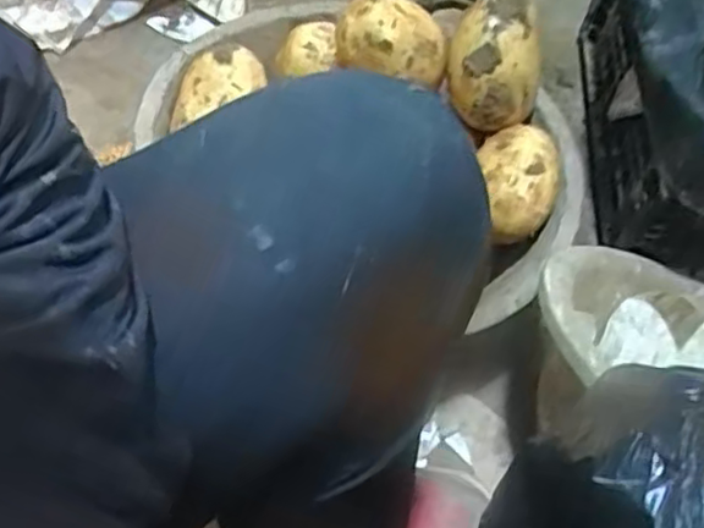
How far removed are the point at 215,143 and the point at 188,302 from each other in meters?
0.059

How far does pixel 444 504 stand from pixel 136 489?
0.411 m

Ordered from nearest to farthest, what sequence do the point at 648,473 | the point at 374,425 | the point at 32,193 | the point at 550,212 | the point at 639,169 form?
the point at 32,193
the point at 648,473
the point at 374,425
the point at 550,212
the point at 639,169

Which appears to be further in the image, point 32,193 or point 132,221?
point 132,221

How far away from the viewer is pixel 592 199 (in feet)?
2.799

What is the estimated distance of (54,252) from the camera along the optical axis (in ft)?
0.801

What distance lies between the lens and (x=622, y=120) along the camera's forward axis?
2.711ft

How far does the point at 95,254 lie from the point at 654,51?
1.823 feet

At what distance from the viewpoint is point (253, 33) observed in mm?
808

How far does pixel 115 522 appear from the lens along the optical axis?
9.02 inches

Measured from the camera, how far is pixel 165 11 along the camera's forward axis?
0.989 meters

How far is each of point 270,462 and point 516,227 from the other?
1.267 ft

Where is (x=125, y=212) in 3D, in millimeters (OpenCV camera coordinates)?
(-82, -19, 289)

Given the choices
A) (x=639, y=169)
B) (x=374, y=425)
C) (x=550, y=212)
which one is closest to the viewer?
(x=374, y=425)

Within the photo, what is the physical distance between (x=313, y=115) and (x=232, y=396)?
11.5 centimetres

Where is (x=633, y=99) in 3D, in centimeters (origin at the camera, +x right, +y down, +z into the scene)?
(27.7, -16.2, 80.1)

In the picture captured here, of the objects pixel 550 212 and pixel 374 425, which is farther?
pixel 550 212

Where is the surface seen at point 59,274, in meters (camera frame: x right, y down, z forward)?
(-0.089, 0.003, 0.242)

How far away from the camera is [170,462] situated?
253mm

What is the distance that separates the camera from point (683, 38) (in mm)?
657

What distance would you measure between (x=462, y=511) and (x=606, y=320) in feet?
0.691

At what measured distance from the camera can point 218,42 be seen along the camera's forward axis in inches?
30.10

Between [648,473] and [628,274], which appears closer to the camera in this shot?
[648,473]
